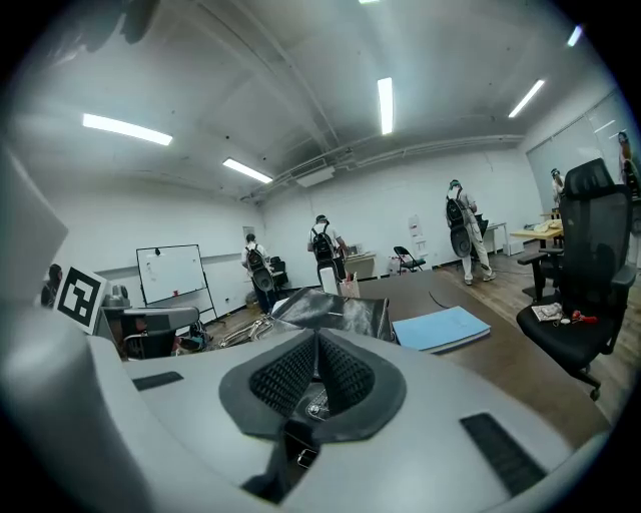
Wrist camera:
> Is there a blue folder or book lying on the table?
Yes, a light blue one is lying on the table.
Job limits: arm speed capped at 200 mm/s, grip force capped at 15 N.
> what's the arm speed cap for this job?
200 mm/s
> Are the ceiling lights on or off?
The ceiling lights are on.
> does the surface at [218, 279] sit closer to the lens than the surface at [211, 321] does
No
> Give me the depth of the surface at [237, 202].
4.03m
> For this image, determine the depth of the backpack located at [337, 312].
0.31m
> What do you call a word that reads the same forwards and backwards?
It's called a palindrome.
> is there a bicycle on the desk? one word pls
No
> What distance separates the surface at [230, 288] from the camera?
3.41m
